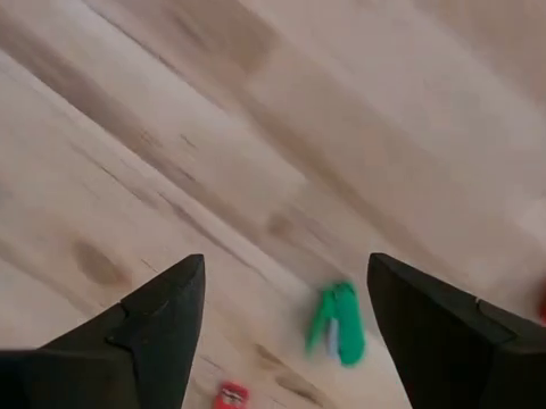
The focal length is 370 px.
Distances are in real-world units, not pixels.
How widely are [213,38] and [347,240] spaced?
0.115m

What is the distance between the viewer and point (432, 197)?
0.570 feet

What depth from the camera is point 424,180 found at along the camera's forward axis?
0.566ft

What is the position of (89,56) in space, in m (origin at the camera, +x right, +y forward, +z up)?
(-0.090, 0.175, 0.072)

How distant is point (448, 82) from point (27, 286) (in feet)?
0.801

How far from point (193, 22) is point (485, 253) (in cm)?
17.3

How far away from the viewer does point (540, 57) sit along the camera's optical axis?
158mm

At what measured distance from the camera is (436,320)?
0.245 feet

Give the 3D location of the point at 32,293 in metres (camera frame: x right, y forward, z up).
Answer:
(-0.140, 0.206, -0.052)

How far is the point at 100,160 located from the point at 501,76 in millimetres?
190

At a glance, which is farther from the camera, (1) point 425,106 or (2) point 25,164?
(2) point 25,164

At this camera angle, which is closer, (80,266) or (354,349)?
(354,349)

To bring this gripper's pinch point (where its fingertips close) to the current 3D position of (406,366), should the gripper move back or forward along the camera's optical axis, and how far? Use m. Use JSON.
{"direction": "back", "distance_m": 0.022}

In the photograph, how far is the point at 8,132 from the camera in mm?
186

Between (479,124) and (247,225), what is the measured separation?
4.53 inches

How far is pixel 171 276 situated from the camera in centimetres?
8.8

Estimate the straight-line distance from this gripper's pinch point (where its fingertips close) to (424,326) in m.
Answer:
0.041

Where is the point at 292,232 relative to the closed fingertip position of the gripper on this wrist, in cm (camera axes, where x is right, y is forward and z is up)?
(0.5, 7.5, 0.5)

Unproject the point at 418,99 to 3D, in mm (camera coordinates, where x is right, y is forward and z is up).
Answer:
(64, 166, 47)

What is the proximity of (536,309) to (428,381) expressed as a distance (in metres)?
0.137

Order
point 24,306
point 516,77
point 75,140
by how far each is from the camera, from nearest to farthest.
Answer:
point 516,77 < point 75,140 < point 24,306

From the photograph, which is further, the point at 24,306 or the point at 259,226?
the point at 24,306

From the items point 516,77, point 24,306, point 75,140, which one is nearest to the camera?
point 516,77

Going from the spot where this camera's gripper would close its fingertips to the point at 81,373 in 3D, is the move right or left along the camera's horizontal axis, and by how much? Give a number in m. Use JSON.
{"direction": "left", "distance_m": 0.028}

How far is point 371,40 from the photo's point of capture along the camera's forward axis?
163 millimetres

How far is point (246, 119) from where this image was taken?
175 millimetres

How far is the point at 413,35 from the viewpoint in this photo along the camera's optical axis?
161mm
